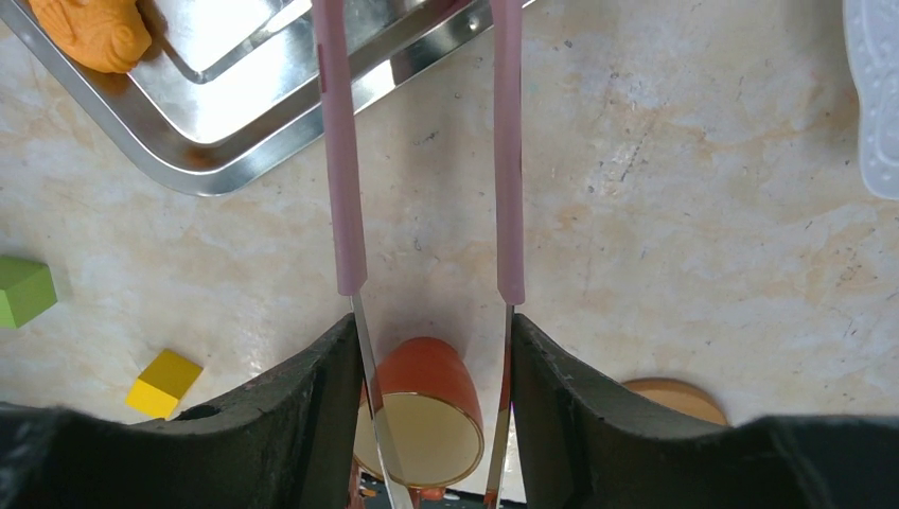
**In 'from the camera, the yellow cube at pixel (166, 379) is on the ___ of the orange cup at pixel (432, 407)', which option is correct, right or left?**
Left.

**Suppose the frame gets spun around a half turn. Would the green cube at pixel (27, 283) then be to the left or right of the orange cup at pixel (432, 407)?**
Right.

**Plotting raw top-origin pixel (x, y) centers on a standard y-up chart, which point sits nearer the chart's bottom, the green cube at pixel (27, 283) or the yellow cube at pixel (166, 379)?**
The green cube.

**Which side of the green cube at pixel (27, 283) is its near side to the gripper, left or right, as the camera sees it?**
Right.

